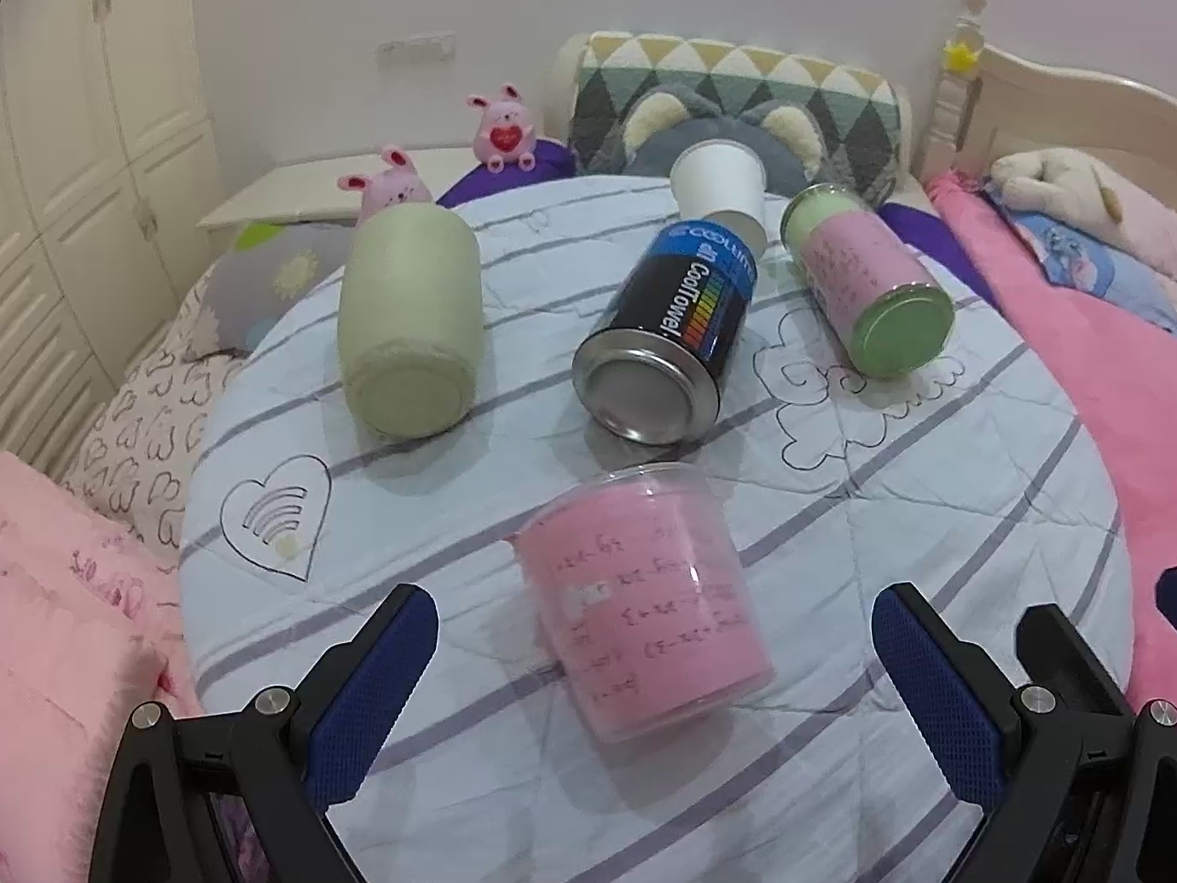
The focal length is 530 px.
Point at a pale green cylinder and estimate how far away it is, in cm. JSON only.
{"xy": [408, 331], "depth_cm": 19.5}
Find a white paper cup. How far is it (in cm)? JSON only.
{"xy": [716, 177], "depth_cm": 32.1}
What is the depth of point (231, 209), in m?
1.027
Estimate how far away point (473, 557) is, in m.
0.189
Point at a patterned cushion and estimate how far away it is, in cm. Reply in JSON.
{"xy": [859, 112], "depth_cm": 83.3}
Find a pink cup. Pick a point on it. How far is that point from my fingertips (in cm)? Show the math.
Where the fingertips would meet: at (650, 573), depth ~ 13.1 cm
Pink cup: at (631, 570), depth ~ 13.3 cm
Forward = object depth - fingertip depth = 13.3 - 13.1 = 0.2 cm
Right of the fingertips ~ -0.5 cm
Down from the fingertips ~ 0.0 cm
Total distance = sqrt(forward**2 + right**2 + down**2) = sqrt(0.2**2 + (-0.5)**2 + 0.0**2) = 0.5 cm
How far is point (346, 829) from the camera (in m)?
0.114
